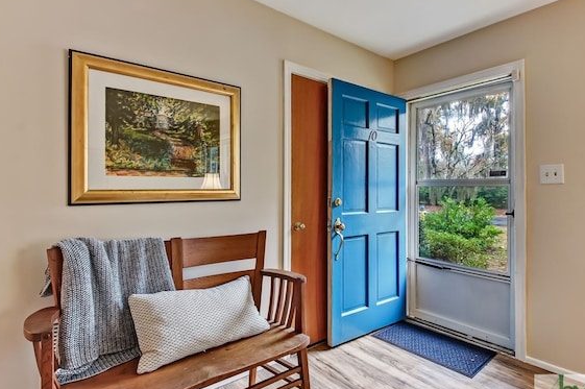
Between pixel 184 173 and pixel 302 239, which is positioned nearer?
pixel 184 173

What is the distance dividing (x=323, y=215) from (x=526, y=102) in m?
1.51

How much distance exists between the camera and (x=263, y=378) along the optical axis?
1.91 m

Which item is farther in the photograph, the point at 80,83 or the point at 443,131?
the point at 443,131

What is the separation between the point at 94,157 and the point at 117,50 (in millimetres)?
512

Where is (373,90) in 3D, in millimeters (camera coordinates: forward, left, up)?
(2541, -650, 827)

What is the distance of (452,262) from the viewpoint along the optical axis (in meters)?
2.51

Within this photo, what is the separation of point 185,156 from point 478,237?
6.95 ft

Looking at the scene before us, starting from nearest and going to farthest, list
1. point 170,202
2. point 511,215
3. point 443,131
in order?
point 170,202
point 511,215
point 443,131

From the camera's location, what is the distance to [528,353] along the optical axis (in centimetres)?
200

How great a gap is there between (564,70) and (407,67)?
3.77ft

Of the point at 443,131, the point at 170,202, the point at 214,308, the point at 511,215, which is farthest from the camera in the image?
the point at 443,131

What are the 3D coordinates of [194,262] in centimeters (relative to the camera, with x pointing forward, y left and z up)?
(162, 48, -34)

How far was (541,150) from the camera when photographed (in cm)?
195

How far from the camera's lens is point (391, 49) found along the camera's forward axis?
2609 mm

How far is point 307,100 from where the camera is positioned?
2.25 meters

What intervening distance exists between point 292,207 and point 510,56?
177 cm

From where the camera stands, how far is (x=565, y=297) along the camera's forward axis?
73.2 inches

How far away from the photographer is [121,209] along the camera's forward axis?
1.55 m

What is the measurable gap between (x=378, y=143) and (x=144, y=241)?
178cm

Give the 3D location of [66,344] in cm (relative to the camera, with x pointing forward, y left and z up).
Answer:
(118, 80, -53)

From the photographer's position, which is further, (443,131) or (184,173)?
(443,131)

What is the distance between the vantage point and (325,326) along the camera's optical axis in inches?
91.9
